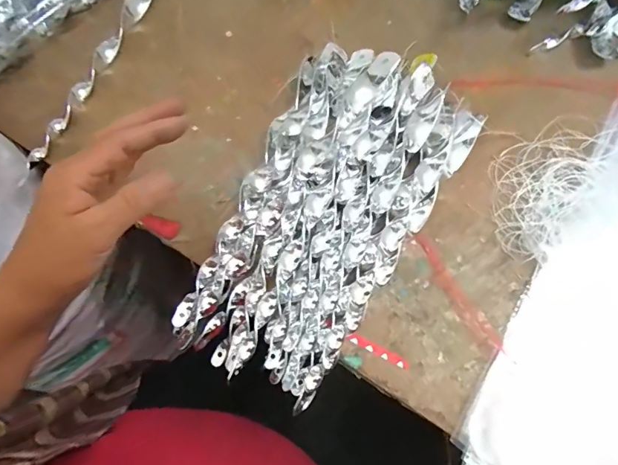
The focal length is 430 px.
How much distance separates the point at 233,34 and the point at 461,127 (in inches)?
11.21

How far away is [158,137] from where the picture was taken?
0.891 ft

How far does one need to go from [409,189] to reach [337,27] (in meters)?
0.227

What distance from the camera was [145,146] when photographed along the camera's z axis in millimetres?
272

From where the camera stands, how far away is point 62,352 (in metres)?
0.601

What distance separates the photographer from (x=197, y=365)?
0.510 metres

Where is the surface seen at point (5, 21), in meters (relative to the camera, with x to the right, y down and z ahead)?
(-0.310, -0.215, 0.441)

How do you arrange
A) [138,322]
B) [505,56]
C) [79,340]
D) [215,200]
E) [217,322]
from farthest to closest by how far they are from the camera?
[138,322], [79,340], [505,56], [215,200], [217,322]

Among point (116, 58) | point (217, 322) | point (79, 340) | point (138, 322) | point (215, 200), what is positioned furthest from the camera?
point (138, 322)

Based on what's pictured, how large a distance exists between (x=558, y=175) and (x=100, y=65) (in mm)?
485

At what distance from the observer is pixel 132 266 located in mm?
657

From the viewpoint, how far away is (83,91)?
0.459 m

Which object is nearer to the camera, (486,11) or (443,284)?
(443,284)

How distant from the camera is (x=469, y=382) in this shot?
310 mm

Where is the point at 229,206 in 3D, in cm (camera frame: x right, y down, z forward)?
(-7.3, -2.4, 39.2)

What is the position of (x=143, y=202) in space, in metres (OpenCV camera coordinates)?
(-0.104, -0.019, 0.270)

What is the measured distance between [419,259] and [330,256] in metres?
0.074

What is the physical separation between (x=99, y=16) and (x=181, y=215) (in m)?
0.312

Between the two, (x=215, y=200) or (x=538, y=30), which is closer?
(x=215, y=200)

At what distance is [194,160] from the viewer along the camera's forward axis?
413mm

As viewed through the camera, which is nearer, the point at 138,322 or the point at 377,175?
the point at 377,175

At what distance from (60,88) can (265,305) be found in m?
0.365

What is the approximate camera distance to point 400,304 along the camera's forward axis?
0.339 metres
